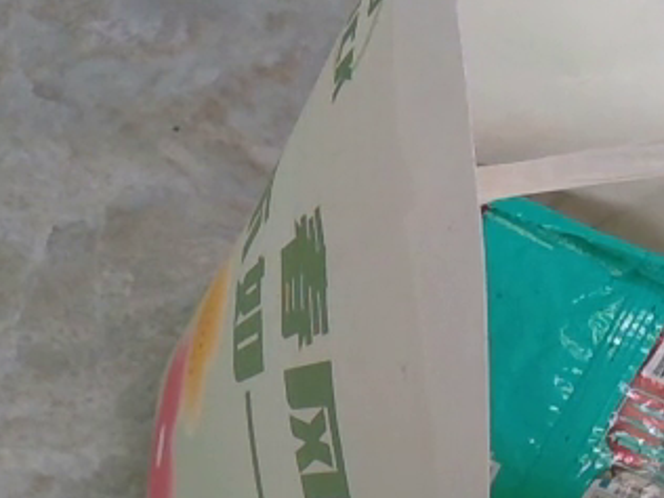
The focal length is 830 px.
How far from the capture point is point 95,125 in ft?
1.162

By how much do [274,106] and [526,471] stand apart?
0.233 metres

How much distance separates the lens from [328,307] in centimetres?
11.7

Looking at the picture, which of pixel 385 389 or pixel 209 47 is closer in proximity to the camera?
pixel 385 389

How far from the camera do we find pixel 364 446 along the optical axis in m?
0.102

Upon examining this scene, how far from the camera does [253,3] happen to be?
405 millimetres

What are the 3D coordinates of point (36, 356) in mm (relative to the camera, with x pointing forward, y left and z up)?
(312, 107, -40)

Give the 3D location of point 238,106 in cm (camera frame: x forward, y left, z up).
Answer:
(38.1, 4.1, 6.3)

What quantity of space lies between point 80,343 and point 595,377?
0.650ft

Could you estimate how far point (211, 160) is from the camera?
1.202 ft

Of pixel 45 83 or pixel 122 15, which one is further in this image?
pixel 122 15

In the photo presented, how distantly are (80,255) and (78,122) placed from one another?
0.188 ft

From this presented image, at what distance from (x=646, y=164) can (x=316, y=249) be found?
13.4cm

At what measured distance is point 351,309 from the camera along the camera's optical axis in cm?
10.9

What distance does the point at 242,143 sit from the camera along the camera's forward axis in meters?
0.375

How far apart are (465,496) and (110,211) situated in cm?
28.6

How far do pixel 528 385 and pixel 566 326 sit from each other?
0.059ft

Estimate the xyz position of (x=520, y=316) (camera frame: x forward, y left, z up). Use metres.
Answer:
(0.210, -0.049, -0.017)

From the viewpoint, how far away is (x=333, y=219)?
0.120 m

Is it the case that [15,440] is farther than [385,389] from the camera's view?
Yes

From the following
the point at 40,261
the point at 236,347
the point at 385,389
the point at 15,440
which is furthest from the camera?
the point at 40,261

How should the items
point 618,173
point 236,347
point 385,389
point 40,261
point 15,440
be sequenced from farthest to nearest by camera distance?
point 40,261
point 15,440
point 618,173
point 236,347
point 385,389

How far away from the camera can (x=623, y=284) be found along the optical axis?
207mm
